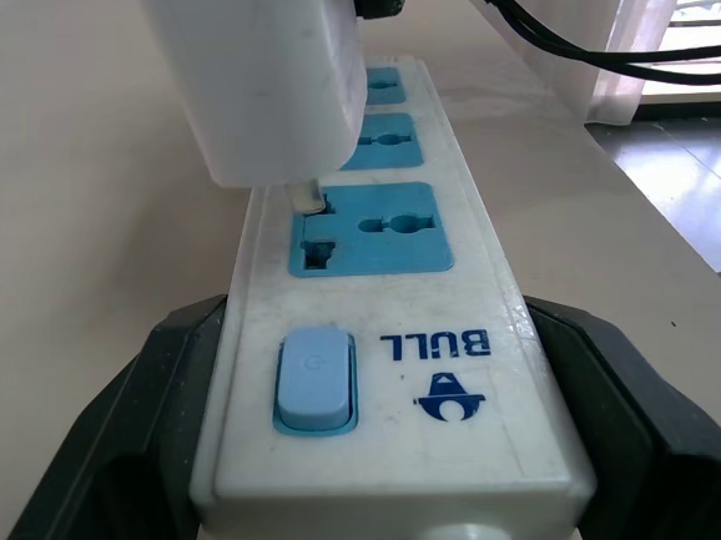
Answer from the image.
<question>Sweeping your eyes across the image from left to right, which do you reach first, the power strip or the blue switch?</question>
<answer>the blue switch</answer>
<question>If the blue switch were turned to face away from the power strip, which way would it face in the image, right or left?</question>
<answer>left</answer>
